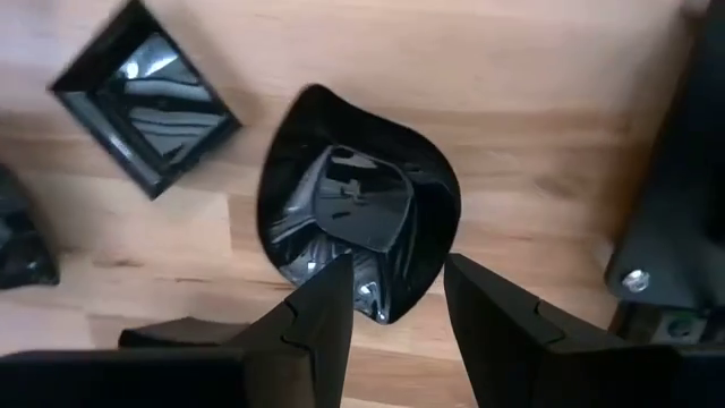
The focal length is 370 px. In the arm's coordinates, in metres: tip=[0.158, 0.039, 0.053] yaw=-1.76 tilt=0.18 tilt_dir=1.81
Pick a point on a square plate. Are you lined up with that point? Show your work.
Square plate: at (147, 96)
Going straight down, the gripper lands at: (416, 182)
Offset right in the image ~ -0.123 m
Offset up in the image ~ 0.037 m
Image right, in the arm's axes = (cos(yaw), sin(yaw)) = (cos(-1.76), sin(-1.76)) = (-0.188, -0.982)
Image up, in the arm's axes = (-sin(yaw), cos(yaw)) = (0.982, -0.188)
Move = offset right * image right + offset up * image up = -0.123 * (-0.188, -0.982) + 0.037 * (0.982, -0.188) = (0.059, 0.114) m
Goal = tip + move = (0.158, 0.039) + (0.059, 0.114) = (0.217, 0.153) m
Distance to move = sqrt(0.059**2 + 0.114**2) = 0.128 m
Lined up (within 0.02 m)? 0.128 >= 0.02, so no
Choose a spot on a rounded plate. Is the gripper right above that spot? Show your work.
Rounded plate: at (357, 210)
Going straight down, the gripper lands at: (416, 182)
Offset right in the image ~ -0.023 m
Offset up in the image ~ -0.005 m
Image right, in the arm's axes = (cos(yaw), sin(yaw)) = (cos(-1.76), sin(-1.76)) = (-0.188, -0.982)
Image up, in the arm's axes = (-sin(yaw), cos(yaw)) = (0.982, -0.188)
Move = offset right * image right + offset up * image up = -0.023 * (-0.188, -0.982) + (-0.005) * (0.982, -0.188) = (-0.001, 0.024) m
Goal = tip + move = (0.158, 0.039) + (-0.001, 0.024) = (0.157, 0.063) m
Distance to move = sqrt((-0.001)**2 + 0.024**2) = 0.024 m
Lined up (within 0.02 m)? 0.024 >= 0.02, so no
